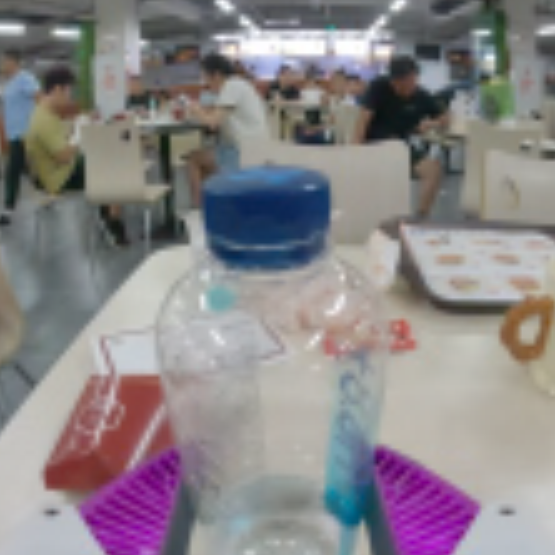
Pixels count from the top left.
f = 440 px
Need depth of pixel <252, 17> from the camera. (in metres) Reply in plain English. The depth is 6.97 m.
Depth ordering question: pixel <352, 52> in front of pixel <292, 492> relative to the camera? No
Looking at this photo, what's the depth of pixel <532, 52>? (in metres) Reply in plain English. Approximately 5.24 m.
Between pixel <252, 17> and pixel <292, 492>, what's the distance? (in metres) Reply in plain English. About 8.40 m.
I'd like the distance from the camera to pixel <52, 547>. (in metres) Reply in plain English. Depth: 0.07 m.
How far does the camera sit from pixel <367, 22>? (in metres) Reply in plain English. I'd say 6.90 m.
Tell me the distance between the camera and pixel <192, 17>. (in metres) Reply in plain English. The depth is 6.85 m.
